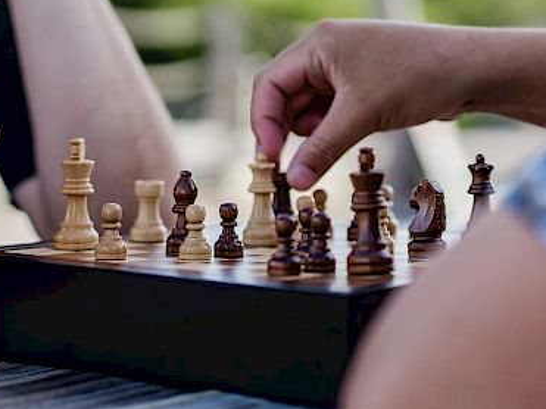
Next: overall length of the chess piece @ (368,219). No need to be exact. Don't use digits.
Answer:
six centimetres
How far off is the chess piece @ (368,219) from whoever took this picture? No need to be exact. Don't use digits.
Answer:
eighty-two centimetres
